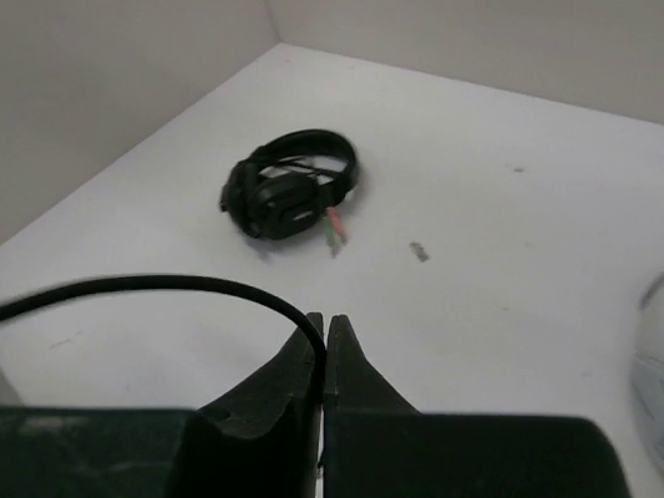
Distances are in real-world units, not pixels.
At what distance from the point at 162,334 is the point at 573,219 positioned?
0.46 m

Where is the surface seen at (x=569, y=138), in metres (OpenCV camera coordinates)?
(0.292, -0.135, 0.592)

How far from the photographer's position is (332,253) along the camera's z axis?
56.1 cm

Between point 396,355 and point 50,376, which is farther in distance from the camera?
point 50,376

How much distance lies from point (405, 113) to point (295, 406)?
26.49 inches

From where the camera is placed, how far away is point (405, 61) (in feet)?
2.57

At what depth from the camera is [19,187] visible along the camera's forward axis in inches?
28.52

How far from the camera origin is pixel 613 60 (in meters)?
0.56

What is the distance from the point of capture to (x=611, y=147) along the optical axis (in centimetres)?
56.6

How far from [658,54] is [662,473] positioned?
0.44m

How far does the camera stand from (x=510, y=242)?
1.675ft

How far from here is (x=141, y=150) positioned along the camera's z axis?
0.81 m

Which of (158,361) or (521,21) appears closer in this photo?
(158,361)

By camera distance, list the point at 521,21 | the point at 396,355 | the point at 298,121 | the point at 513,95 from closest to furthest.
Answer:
1. the point at 396,355
2. the point at 521,21
3. the point at 513,95
4. the point at 298,121

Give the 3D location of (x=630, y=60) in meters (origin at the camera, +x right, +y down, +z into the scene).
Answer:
(0.344, -0.217, 0.552)

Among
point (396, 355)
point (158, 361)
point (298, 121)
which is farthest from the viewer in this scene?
point (298, 121)

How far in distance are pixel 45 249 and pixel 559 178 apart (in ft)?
2.25

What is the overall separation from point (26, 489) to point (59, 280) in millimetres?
699

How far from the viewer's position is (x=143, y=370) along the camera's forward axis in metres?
0.51

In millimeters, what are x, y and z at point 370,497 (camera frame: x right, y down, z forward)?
(2, 15, 29)

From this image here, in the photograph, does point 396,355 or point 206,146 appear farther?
point 206,146

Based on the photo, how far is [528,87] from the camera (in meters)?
0.66

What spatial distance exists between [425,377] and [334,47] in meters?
0.65
